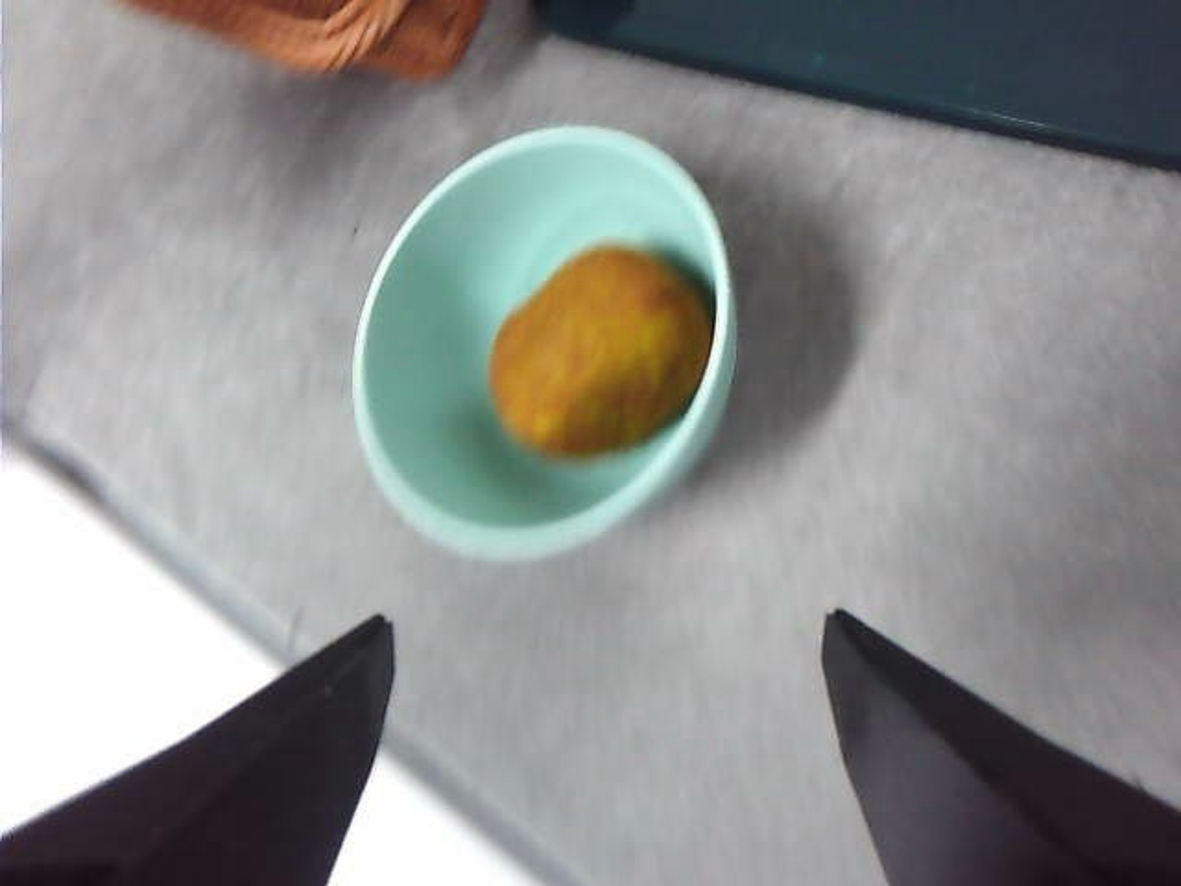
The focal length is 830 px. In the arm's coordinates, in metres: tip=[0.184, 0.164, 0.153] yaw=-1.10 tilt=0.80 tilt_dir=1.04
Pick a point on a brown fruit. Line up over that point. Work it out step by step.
Brown fruit: at (600, 359)
Going straight down, the gripper lands at: (829, 662)
Offset right in the image ~ -0.046 m
Offset up in the image ~ 0.081 m
Image right, in the arm's axes = (cos(yaw), sin(yaw)) = (cos(-1.10), sin(-1.10)) = (0.454, -0.891)
Image up, in the arm's axes = (-sin(yaw), cos(yaw)) = (0.891, 0.454)
Move = offset right * image right + offset up * image up = -0.046 * (0.454, -0.891) + 0.081 * (0.891, 0.454) = (0.051, 0.078) m
Goal = tip + move = (0.184, 0.164) + (0.051, 0.078) = (0.235, 0.242) m
Distance to move = sqrt(0.051**2 + 0.078**2) = 0.093 m
Lined up before the move (within 0.02 m)? 0.093 >= 0.02, so no
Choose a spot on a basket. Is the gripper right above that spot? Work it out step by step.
Basket: at (408, 37)
Going straight down, the gripper lands at: (829, 662)
Offset right in the image ~ -0.123 m
Offset up in the image ~ 0.216 m
Image right, in the arm's axes = (cos(yaw), sin(yaw)) = (cos(-1.10), sin(-1.10)) = (0.454, -0.891)
Image up, in the arm's axes = (-sin(yaw), cos(yaw)) = (0.891, 0.454)
Move = offset right * image right + offset up * image up = -0.123 * (0.454, -0.891) + 0.216 * (0.891, 0.454) = (0.137, 0.208) m
Goal = tip + move = (0.184, 0.164) + (0.137, 0.208) = (0.321, 0.372) m
Distance to move = sqrt(0.137**2 + 0.208**2) = 0.249 m
Lined up (within 0.02 m)? 0.249 >= 0.02, so no
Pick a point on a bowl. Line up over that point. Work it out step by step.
Bowl: at (543, 194)
Going straight down, the gripper lands at: (829, 662)
Offset right in the image ~ -0.071 m
Offset up in the image ~ 0.144 m
Image right, in the arm's axes = (cos(yaw), sin(yaw)) = (cos(-1.10), sin(-1.10)) = (0.454, -0.891)
Image up, in the arm's axes = (-sin(yaw), cos(yaw)) = (0.891, 0.454)
Move = offset right * image right + offset up * image up = -0.071 * (0.454, -0.891) + 0.144 * (0.891, 0.454) = (0.096, 0.129) m
Goal = tip + move = (0.184, 0.164) + (0.096, 0.129) = (0.280, 0.293) m
Distance to move = sqrt(0.096**2 + 0.129**2) = 0.161 m
Lined up before the move (within 0.02 m)? 0.161 >= 0.02, so no
